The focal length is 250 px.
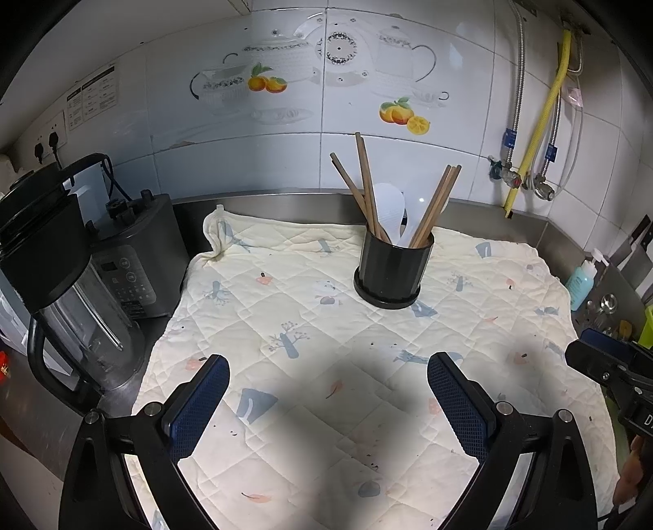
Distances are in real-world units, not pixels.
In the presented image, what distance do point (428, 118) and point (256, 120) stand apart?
0.308m

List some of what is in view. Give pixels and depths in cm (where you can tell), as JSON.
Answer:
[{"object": "white rice paddle", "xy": [390, 212], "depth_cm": 37.8}, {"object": "quilted cloth", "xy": [327, 326], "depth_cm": 35.0}, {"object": "black utensil holder", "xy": [393, 269], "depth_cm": 33.8}, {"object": "blender jug", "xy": [69, 294]}]

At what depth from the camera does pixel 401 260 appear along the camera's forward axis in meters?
0.325

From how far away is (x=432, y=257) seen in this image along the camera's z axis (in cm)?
48.7

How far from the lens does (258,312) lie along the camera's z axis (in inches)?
14.26

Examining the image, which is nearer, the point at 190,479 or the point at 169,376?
the point at 190,479

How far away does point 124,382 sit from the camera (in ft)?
0.823

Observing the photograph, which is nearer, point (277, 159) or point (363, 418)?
point (363, 418)

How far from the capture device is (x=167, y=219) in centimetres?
33.9

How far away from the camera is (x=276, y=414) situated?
9.84 inches

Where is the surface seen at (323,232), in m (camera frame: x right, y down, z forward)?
(-0.008, -0.095, 0.474)

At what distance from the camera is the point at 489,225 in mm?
496

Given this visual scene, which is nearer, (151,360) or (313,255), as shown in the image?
(151,360)

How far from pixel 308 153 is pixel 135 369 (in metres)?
0.451

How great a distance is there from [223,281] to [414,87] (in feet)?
1.584

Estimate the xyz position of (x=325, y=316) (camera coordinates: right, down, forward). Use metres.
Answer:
(-0.002, 0.048, 0.366)

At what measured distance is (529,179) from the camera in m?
0.418

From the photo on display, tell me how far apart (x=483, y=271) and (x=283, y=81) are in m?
0.528
